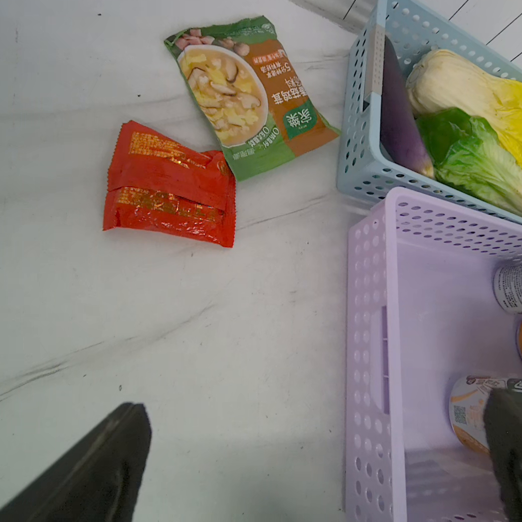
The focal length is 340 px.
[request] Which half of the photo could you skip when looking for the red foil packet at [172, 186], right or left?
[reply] Right
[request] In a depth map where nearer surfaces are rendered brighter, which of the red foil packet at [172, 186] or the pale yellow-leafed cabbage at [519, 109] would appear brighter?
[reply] The red foil packet
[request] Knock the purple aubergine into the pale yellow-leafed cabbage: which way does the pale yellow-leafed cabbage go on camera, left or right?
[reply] Right
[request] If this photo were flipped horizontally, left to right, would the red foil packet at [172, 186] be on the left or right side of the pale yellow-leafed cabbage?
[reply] Right
